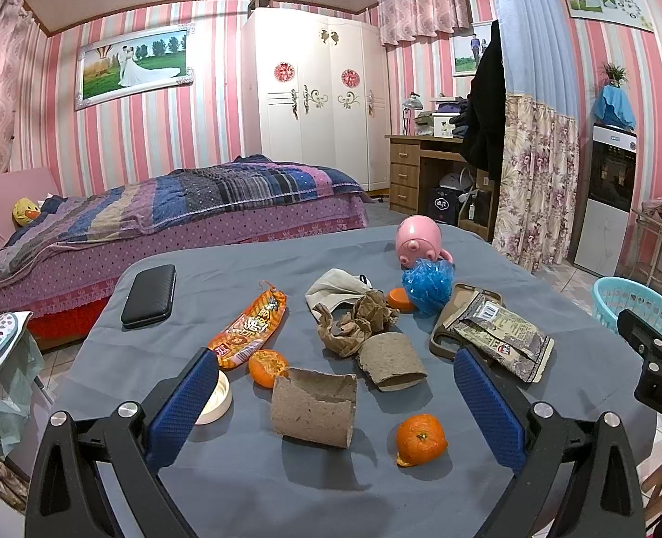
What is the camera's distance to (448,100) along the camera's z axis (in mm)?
2079

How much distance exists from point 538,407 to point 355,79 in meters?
3.303

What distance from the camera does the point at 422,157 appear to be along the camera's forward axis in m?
2.251

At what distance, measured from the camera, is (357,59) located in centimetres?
252.7

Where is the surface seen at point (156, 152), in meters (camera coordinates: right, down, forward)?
(-1.807, -1.196, 2.395)

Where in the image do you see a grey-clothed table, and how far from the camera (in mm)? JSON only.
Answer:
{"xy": [335, 509], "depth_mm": 144}

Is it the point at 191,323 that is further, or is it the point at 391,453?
the point at 191,323

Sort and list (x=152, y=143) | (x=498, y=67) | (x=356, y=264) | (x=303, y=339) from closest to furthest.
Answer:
(x=303, y=339) → (x=356, y=264) → (x=498, y=67) → (x=152, y=143)

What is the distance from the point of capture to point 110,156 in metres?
2.118

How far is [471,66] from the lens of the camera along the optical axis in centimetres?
193.3

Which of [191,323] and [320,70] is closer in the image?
[191,323]

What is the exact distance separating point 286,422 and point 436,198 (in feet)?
8.001

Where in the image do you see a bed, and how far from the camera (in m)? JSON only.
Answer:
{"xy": [172, 216], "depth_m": 1.037}

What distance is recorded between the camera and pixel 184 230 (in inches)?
41.94

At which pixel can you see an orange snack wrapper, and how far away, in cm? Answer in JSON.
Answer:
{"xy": [249, 330], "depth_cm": 32.0}

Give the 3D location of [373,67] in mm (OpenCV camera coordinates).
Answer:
(478, -2284, 2661)

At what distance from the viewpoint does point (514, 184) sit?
1042mm

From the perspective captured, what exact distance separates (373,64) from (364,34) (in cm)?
40.8

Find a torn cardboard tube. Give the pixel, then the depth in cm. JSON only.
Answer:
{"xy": [315, 409], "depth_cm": 17.6}

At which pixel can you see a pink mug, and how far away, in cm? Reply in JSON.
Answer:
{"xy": [418, 244], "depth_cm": 42.0}

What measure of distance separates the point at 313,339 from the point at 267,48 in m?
2.815

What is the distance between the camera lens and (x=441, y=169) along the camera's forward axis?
2.342m
